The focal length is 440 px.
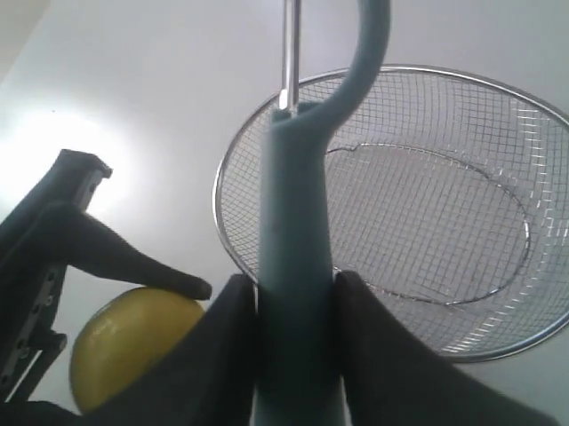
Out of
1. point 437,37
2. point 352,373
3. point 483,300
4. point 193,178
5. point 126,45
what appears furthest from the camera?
point 126,45

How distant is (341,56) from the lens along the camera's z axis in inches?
18.43

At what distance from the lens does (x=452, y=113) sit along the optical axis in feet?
1.227

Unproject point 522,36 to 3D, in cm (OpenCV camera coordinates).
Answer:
(20.8, -13.7, 38.6)

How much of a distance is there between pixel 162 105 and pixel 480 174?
40.8 cm

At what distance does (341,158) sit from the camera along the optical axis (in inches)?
16.89

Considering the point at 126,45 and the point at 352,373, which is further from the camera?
the point at 126,45

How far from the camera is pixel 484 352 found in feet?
0.837

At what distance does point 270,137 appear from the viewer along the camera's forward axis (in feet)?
0.369

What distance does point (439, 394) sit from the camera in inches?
2.48

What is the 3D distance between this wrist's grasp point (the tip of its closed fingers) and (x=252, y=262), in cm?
30.8

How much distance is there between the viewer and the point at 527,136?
330 mm

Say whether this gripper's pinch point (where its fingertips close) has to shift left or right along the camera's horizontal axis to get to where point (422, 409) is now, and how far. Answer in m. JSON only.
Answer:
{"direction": "right", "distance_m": 0.017}

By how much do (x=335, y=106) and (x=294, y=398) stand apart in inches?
2.83

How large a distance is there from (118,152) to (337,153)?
32.0cm

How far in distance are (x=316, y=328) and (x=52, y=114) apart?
2.438 ft

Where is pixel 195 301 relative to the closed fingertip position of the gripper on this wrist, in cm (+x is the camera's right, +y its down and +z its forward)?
(-4.0, 1.3, 7.0)

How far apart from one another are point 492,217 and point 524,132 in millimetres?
68

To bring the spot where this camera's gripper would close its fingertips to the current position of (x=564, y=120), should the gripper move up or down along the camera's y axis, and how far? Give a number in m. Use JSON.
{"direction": "up", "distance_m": 0.080}

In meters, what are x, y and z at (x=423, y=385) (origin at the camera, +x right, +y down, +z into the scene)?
(0.021, 0.029, 0.066)

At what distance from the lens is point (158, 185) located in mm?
534

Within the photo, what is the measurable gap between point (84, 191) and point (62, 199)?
13 mm

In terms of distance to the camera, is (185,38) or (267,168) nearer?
(267,168)

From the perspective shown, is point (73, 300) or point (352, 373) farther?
point (73, 300)

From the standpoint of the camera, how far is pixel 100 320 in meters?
0.163

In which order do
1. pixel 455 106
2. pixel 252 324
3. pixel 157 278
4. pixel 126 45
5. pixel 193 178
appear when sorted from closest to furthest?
1. pixel 252 324
2. pixel 157 278
3. pixel 455 106
4. pixel 193 178
5. pixel 126 45

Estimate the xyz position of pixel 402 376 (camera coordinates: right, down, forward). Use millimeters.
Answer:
(18, 28, 68)
